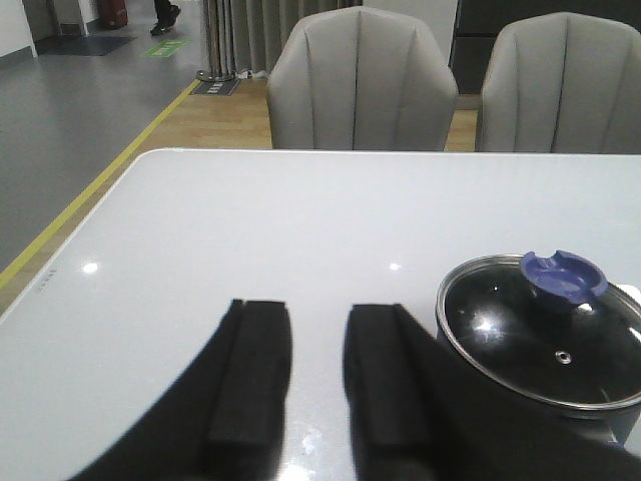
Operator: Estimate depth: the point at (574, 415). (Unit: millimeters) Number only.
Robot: 325
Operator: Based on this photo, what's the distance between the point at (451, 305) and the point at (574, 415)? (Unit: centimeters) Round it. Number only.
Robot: 12
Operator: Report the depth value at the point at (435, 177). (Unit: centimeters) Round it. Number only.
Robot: 82
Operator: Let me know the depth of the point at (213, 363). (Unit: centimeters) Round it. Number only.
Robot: 8
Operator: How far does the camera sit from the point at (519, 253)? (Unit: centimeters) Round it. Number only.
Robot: 63
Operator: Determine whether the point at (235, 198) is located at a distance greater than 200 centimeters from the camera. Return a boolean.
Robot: false
